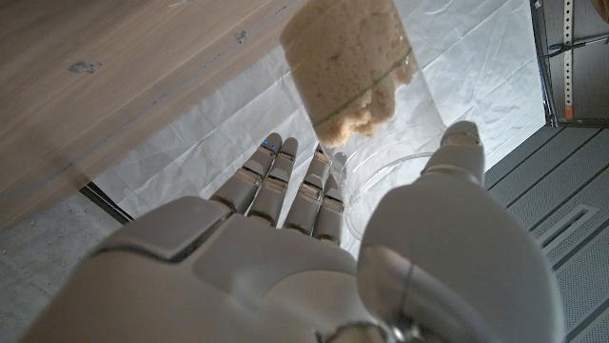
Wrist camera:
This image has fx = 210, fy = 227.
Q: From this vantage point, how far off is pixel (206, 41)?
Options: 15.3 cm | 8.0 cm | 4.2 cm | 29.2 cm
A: 29.2 cm
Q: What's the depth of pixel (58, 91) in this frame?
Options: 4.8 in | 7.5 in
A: 7.5 in
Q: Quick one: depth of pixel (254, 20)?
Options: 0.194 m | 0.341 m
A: 0.341 m
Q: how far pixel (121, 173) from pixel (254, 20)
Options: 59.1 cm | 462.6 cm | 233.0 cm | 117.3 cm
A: 59.1 cm
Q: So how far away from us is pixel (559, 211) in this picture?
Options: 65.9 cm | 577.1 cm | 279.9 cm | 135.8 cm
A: 135.8 cm
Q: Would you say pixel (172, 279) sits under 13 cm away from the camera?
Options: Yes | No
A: Yes
